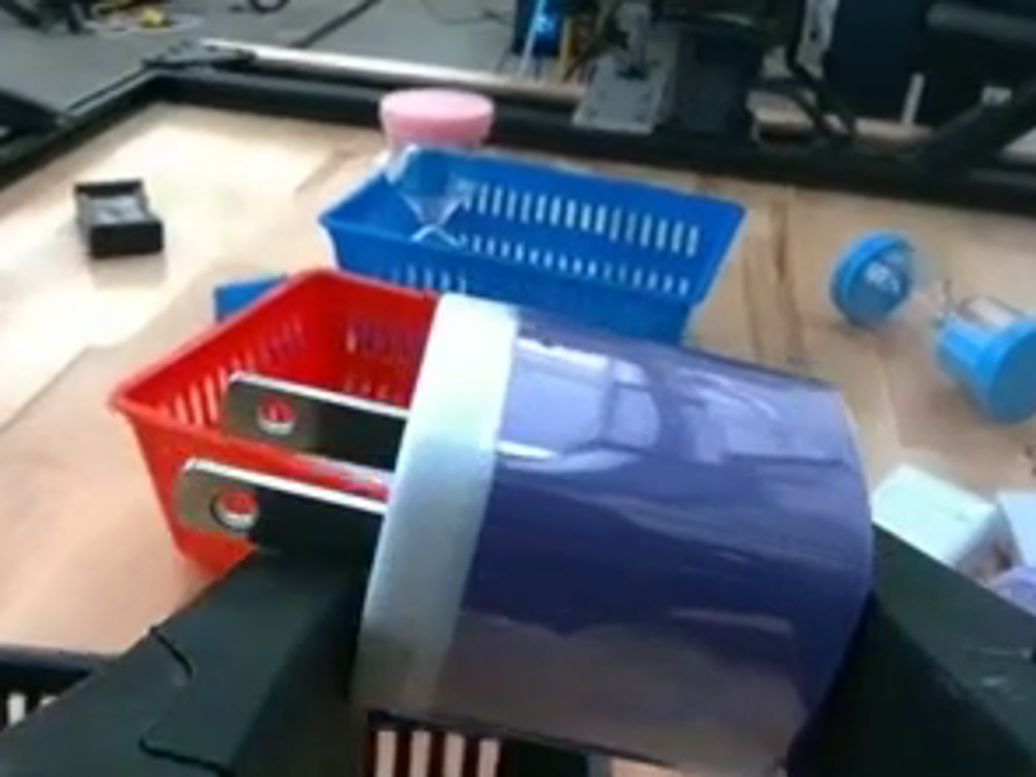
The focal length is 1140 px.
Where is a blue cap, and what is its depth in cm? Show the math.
Pixel: (866, 299)
Edge pixels: (840, 312), (907, 245)
Size in the image = √((907 − 840)² + (312 − 245)²) = 95 px
True size ≈ 4.1 cm
Depth = focal length × true size ÷ size in the image = 1140 × 4.1 ÷ 95 = 49.2 cm
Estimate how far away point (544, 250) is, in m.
0.524
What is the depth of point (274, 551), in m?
0.089
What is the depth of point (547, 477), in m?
0.080
